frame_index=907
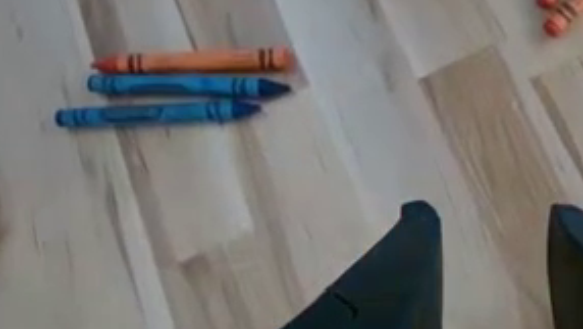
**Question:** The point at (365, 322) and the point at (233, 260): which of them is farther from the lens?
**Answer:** point at (233, 260)

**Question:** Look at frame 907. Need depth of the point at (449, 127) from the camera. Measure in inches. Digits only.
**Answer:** 10.8

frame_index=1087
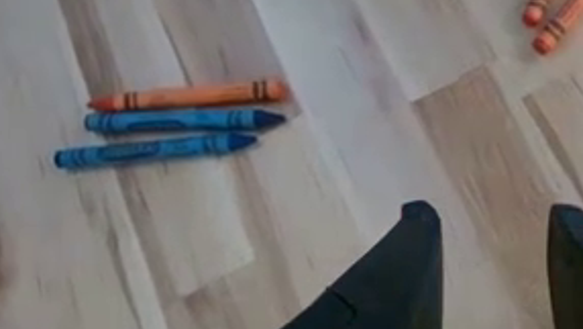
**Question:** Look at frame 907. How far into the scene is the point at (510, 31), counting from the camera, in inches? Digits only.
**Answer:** 10.9

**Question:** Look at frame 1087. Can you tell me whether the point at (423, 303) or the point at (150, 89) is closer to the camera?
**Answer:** point at (423, 303)

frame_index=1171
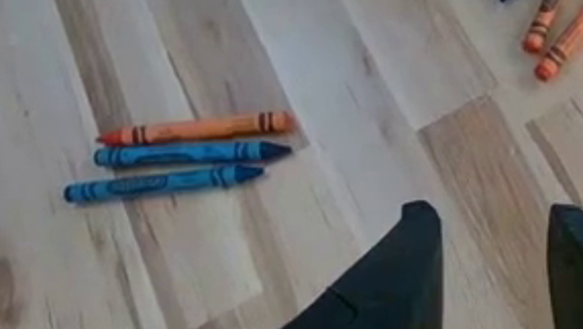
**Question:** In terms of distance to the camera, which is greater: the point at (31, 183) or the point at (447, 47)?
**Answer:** point at (31, 183)

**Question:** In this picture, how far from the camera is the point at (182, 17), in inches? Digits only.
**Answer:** 13.8

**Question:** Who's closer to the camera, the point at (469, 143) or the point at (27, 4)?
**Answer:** point at (469, 143)

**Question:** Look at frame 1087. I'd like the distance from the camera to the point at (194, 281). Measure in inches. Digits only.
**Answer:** 11.7

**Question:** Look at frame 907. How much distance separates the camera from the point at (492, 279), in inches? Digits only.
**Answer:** 10.1

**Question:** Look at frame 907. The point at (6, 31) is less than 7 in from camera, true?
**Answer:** no

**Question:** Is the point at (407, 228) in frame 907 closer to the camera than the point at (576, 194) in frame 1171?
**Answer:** yes

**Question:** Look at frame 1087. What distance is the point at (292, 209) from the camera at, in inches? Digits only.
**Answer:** 11.5

